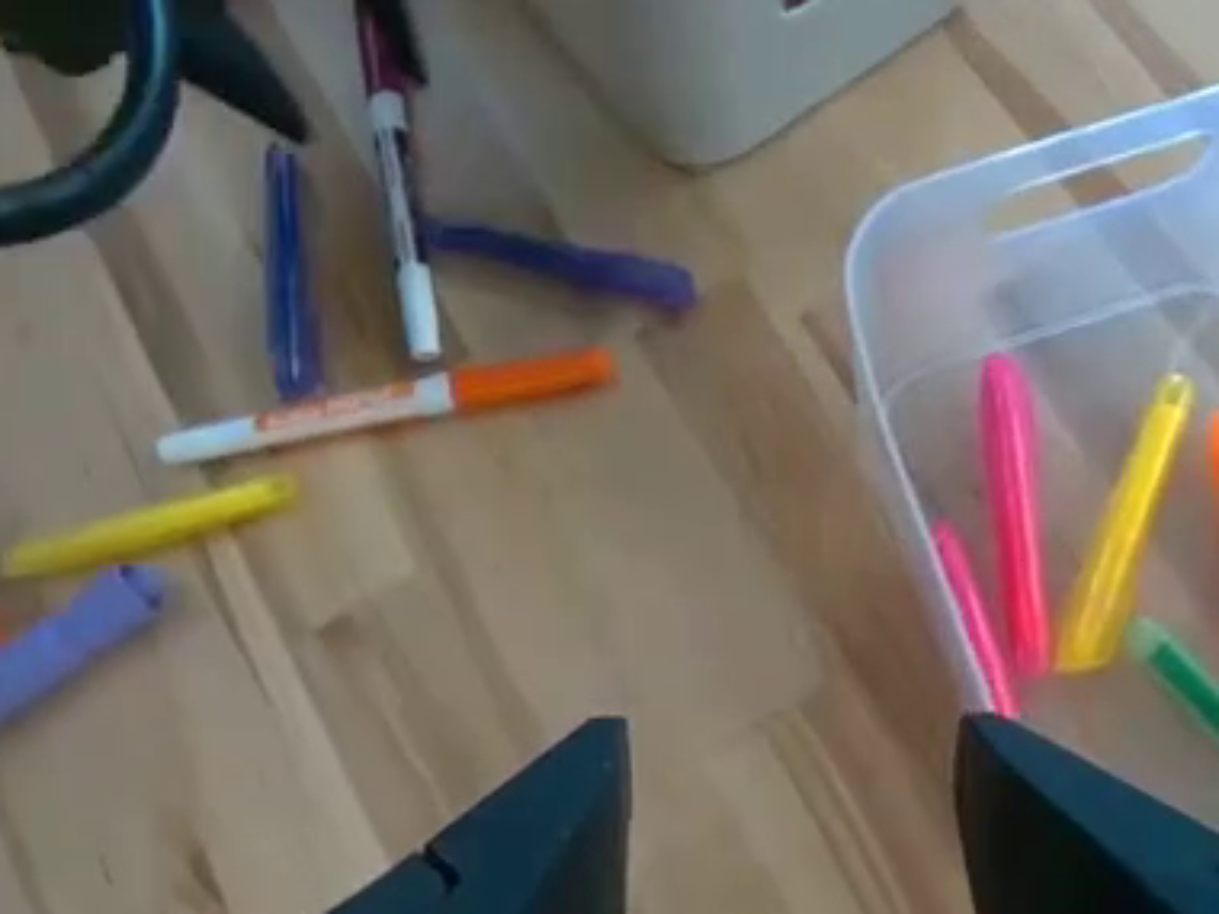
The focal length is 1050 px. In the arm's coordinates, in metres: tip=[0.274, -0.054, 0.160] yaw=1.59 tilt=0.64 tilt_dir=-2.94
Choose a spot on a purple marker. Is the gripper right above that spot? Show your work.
Purple marker: at (4, 684)
Going straight down, the gripper lands at: (829, 820)
Gap right in the picture ≈ -0.225 m
Gap up in the picture ≈ 0.034 m
Picture right, in the arm's axes = (cos(yaw), sin(yaw)) = (cos(1.59), sin(1.59)) = (-0.019, 1.000)
Picture up, in the arm's axes = (-sin(yaw), cos(yaw)) = (-1.000, -0.019)
Move = gap right × picture right + gap up × picture up = -0.225 × (-0.019, 1.000) + 0.034 × (-1.000, -0.019) = (-0.030, -0.226) m
Goal = tip + move = (0.274, -0.054) + (-0.030, -0.226) = (0.244, -0.280) m
Length of the move = √((-0.030)² + (-0.226)²) = 0.228 m
Lined up (within 0.02 m)? 0.228 ≥ 0.02, so no
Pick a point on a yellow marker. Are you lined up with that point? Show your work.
Yellow marker: at (1105, 594)
Going straight down, the gripper lands at: (829, 820)
Gap right in the picture ≈ 0.073 m
Gap up in the picture ≈ 0.057 m
Picture right, in the arm's axes = (cos(yaw), sin(yaw)) = (cos(1.59), sin(1.59)) = (-0.019, 1.000)
Picture up, in the arm's axes = (-sin(yaw), cos(yaw)) = (-1.000, -0.019)
Move = gap right × picture right + gap up × picture up = 0.073 × (-0.019, 1.000) + 0.057 × (-1.000, -0.019) = (-0.058, 0.072) m
Goal = tip + move = (0.274, -0.054) + (-0.058, 0.072) = (0.216, 0.018) m
Length of the move = √((-0.058)² + 0.072²) = 0.092 m
Lined up (within 0.02 m)? 0.092 ≥ 0.02, so no
